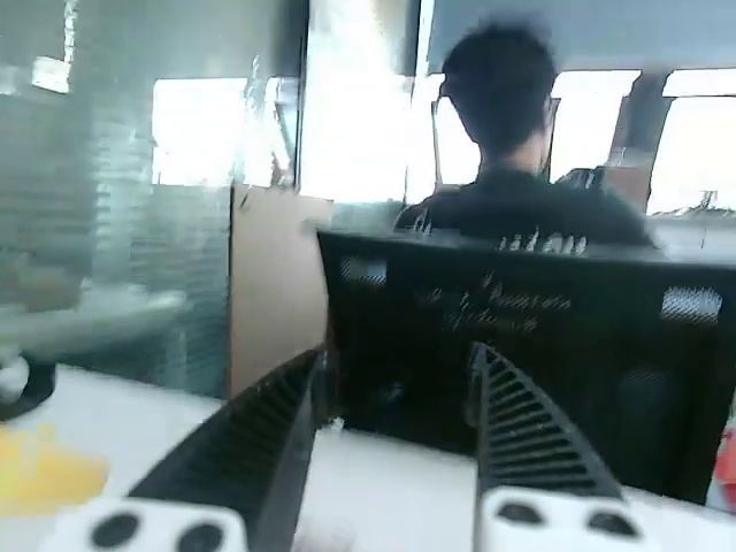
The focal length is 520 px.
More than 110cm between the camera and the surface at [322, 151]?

yes

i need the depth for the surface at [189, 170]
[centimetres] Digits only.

122.3

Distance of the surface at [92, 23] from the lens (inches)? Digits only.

40.4

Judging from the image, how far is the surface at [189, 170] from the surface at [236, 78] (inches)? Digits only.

11.5

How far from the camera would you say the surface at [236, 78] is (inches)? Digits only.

52.6

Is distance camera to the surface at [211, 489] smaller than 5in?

yes

